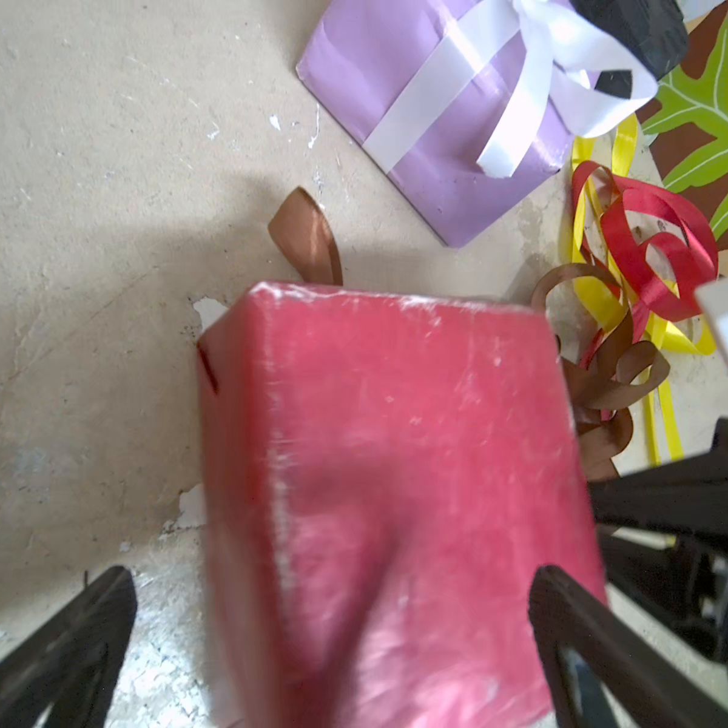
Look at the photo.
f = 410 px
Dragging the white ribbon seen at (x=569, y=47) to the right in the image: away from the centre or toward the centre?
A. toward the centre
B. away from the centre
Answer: B.
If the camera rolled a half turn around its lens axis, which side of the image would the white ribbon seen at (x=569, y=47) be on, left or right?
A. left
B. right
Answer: A.
